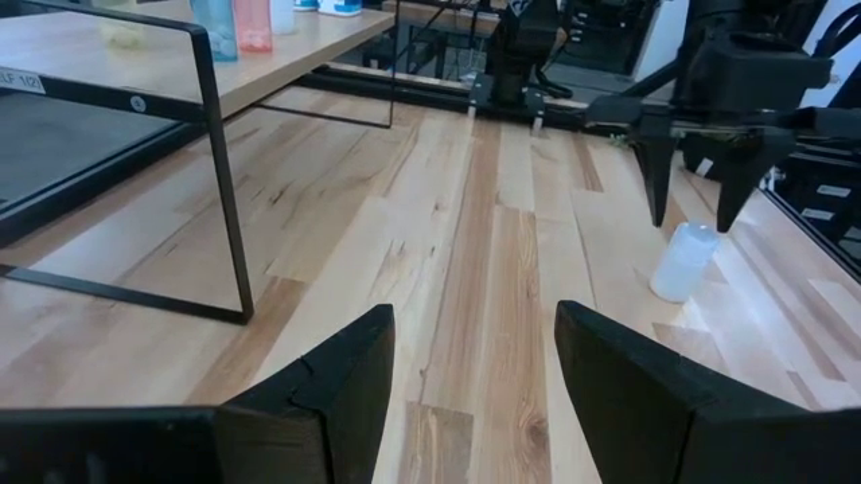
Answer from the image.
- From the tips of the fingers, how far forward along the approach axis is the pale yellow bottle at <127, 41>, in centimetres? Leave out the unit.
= 19.8
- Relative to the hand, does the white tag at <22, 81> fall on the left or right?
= left
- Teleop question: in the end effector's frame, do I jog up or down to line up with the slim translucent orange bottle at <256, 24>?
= up
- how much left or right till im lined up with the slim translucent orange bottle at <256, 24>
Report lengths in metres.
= 0.132 to the left
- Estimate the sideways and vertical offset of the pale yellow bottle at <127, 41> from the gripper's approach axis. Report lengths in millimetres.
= 202 to the left; 84 up
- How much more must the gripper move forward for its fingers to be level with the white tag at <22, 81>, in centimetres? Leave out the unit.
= 13.3
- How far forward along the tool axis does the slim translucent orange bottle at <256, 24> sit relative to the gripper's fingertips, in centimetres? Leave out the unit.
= 23.1
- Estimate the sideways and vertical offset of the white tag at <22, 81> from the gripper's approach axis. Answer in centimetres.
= 21.6 to the left; 5.9 up
